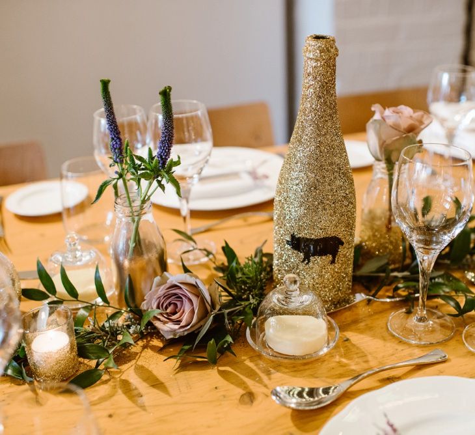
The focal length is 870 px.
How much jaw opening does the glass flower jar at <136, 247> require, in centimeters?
Maybe 5.5 centimeters.

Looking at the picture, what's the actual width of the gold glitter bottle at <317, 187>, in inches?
roughly 3.1 inches

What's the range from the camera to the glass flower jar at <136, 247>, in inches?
The depth is 35.2 inches.

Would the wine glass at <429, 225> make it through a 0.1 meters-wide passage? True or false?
True

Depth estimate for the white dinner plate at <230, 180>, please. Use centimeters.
About 127.7 centimeters.

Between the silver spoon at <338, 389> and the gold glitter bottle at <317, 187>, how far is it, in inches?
It comes to 8.2 inches.

